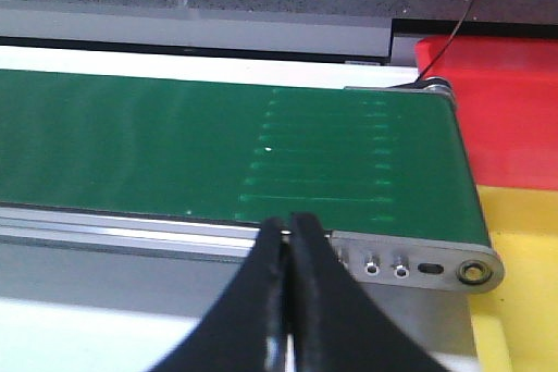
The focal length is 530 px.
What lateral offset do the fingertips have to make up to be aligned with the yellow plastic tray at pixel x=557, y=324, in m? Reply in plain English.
In the left-right direction, the yellow plastic tray at pixel x=557, y=324 is displaced from the claw by 0.144 m to the right.
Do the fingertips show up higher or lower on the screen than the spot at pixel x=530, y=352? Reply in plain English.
In the image, the fingertips appear higher than the spot at pixel x=530, y=352.
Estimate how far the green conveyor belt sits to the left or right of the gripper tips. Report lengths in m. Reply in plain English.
Centering the tool tip on the green conveyor belt calls for a sideways translation of 0.046 m to the right.
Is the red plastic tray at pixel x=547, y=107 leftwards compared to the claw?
no
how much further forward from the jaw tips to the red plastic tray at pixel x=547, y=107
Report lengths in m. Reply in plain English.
Only counting the approach direction, the red plastic tray at pixel x=547, y=107 is forward of the fingertip plane by 0.367 m.
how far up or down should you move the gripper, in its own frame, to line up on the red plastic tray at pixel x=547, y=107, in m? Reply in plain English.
For the arm to point straight at the red plastic tray at pixel x=547, y=107, its up/down shift in the gripper's frame is 0.098 m down.
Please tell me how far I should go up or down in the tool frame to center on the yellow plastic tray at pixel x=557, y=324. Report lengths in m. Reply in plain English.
The up/down move of the end effector in its own frame that lines it up with the yellow plastic tray at pixel x=557, y=324 is 0.140 m down.
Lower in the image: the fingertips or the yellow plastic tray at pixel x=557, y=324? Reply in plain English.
The yellow plastic tray at pixel x=557, y=324 is lower in the image.
